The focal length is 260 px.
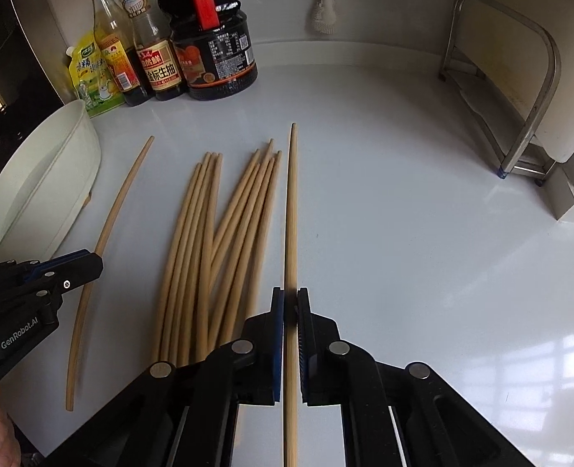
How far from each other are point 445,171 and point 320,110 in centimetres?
14.8

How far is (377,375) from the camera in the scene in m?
0.060

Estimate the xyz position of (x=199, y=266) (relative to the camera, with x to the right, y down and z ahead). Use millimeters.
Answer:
(-63, 24, 176)

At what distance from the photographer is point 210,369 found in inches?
2.48

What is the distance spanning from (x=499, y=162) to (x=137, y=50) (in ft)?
1.585

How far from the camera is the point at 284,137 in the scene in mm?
244

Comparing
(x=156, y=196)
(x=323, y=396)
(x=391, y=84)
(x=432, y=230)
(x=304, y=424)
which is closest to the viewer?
(x=323, y=396)

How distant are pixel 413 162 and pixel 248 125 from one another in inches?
6.86

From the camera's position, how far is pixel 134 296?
0.177m

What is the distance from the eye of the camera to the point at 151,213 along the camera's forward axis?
0.216 metres

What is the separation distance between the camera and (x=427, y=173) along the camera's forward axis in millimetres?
207

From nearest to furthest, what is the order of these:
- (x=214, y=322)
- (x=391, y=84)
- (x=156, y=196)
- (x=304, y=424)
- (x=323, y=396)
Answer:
(x=323, y=396), (x=304, y=424), (x=214, y=322), (x=156, y=196), (x=391, y=84)

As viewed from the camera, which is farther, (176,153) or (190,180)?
(176,153)

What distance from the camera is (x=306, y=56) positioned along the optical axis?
1.049 feet

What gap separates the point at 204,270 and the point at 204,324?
0.037 metres

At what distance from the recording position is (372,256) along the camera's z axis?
175mm

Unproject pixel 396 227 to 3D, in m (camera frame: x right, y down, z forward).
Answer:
(0.083, -0.005, 0.184)

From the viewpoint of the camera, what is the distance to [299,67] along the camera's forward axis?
0.327m

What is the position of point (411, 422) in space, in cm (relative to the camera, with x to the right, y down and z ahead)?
(3.3, 5.0, 4.9)

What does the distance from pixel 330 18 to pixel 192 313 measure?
37.8cm

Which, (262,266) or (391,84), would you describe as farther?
(391,84)

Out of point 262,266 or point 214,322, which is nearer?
point 214,322

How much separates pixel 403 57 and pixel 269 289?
377 millimetres
